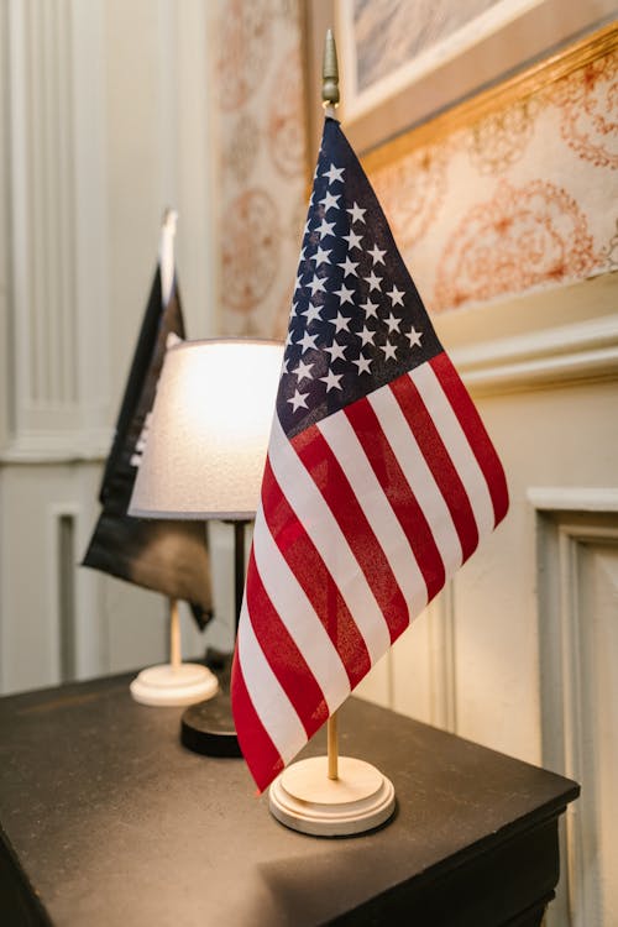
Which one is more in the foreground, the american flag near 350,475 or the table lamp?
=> The american flag
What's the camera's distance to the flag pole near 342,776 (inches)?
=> About 22.9 inches
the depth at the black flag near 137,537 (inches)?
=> About 32.4 inches
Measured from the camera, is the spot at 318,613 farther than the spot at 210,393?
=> No
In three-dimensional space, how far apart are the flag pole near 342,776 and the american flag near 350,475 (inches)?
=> About 7.3 inches
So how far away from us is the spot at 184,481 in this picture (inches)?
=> About 25.2 inches
